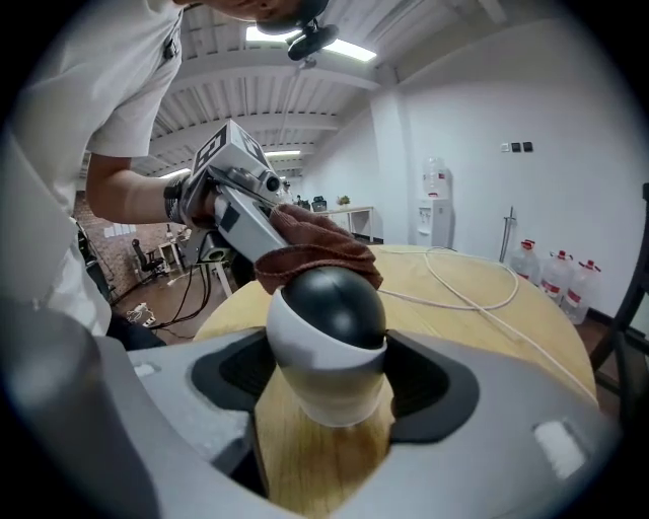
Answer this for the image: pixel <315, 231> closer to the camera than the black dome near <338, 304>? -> no
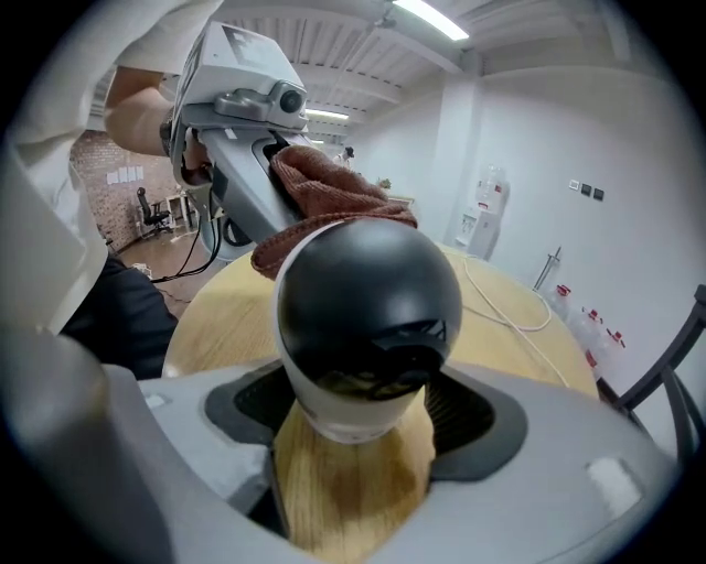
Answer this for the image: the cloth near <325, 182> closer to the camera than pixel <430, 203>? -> yes
